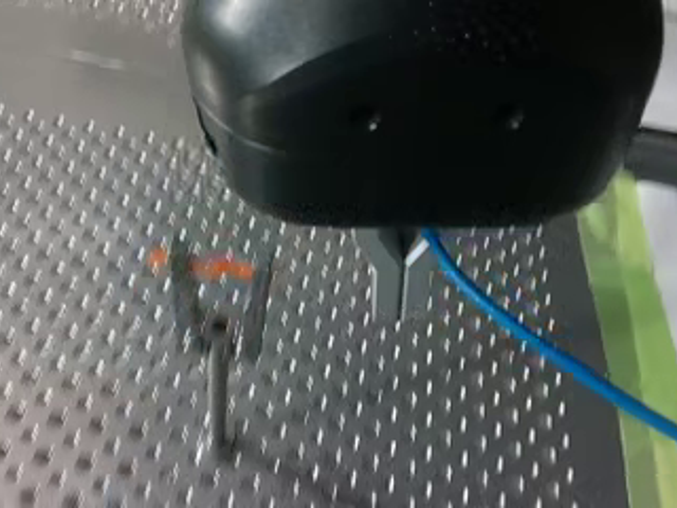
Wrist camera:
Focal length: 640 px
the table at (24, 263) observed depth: 14.7in
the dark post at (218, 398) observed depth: 10.9in
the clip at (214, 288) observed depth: 15.1in
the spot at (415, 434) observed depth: 13.7in
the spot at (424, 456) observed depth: 13.5in
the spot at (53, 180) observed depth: 16.3in
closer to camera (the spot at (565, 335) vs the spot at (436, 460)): the spot at (436, 460)
